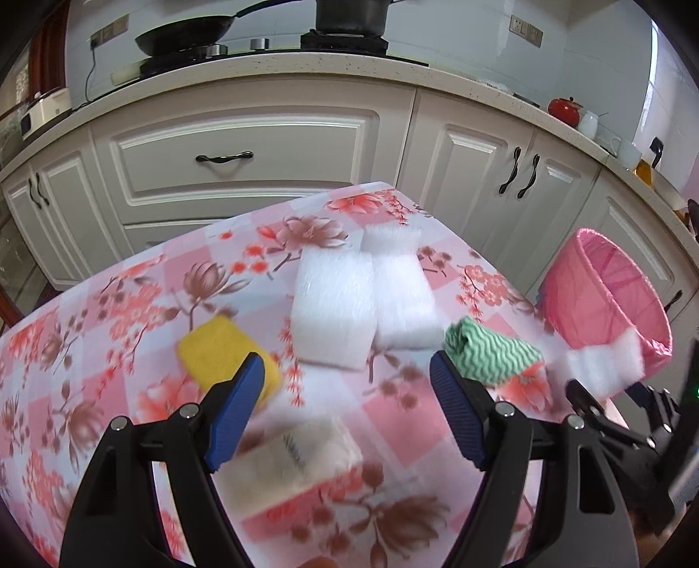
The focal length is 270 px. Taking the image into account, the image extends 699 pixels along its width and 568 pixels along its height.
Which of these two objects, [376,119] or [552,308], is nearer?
[552,308]

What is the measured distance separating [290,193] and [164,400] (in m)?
0.49

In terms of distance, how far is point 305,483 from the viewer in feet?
0.37

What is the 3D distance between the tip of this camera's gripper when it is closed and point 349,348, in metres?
0.04

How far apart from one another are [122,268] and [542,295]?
556 mm

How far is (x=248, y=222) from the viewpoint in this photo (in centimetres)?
30.3

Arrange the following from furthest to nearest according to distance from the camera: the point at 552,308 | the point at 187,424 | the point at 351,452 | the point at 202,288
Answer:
the point at 552,308 > the point at 202,288 > the point at 351,452 > the point at 187,424

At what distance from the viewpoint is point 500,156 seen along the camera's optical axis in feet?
1.58

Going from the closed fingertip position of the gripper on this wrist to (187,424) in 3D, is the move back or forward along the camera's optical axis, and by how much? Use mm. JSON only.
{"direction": "back", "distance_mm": 66}

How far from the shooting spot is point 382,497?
5.24 inches

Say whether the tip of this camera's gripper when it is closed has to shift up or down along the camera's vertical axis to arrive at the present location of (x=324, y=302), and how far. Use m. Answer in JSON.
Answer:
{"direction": "up", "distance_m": 0.026}

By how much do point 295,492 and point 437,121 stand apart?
577mm

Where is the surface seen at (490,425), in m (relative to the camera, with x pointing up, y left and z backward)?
(-0.044, -0.045, -0.069)

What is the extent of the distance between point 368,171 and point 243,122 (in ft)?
0.90

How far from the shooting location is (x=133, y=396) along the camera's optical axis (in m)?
0.15

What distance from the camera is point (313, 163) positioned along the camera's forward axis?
500mm

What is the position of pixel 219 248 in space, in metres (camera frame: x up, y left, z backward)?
(0.043, 0.140, -0.268)

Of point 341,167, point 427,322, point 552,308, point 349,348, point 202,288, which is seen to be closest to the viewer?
point 349,348

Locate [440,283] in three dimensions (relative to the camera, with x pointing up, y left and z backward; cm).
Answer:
(0.4, -9.5, -26.6)

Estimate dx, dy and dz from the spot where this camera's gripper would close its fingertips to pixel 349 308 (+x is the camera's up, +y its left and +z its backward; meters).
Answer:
(0.023, -0.001, -0.029)

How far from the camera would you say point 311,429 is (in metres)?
0.14

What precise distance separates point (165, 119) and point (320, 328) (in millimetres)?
550

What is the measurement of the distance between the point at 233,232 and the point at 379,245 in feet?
0.58

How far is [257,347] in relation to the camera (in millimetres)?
168

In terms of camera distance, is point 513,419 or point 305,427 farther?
point 305,427

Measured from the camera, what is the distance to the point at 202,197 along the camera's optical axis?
1.734 feet

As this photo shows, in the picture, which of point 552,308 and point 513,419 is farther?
point 552,308
